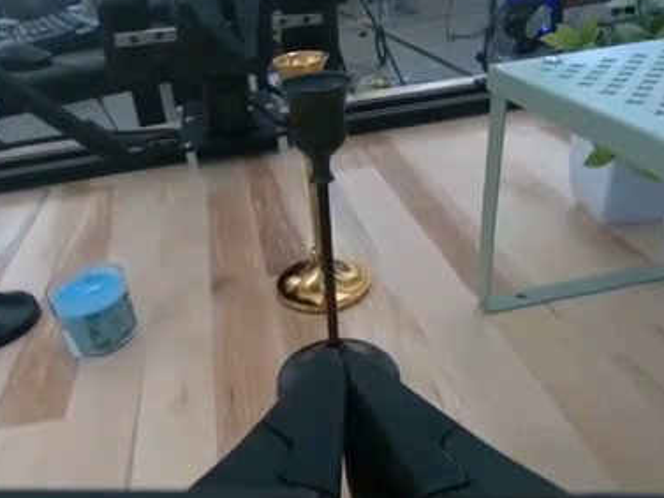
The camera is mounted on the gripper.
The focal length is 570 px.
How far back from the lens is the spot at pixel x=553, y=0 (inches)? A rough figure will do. 144 in
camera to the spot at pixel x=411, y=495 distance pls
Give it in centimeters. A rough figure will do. 6 cm
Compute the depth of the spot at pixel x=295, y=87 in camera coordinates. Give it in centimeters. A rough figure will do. 24 cm
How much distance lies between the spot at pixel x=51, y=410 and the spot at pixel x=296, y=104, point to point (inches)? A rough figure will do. 9 in
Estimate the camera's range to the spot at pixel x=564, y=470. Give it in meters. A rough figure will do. 0.26 m
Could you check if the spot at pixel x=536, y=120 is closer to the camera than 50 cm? nope
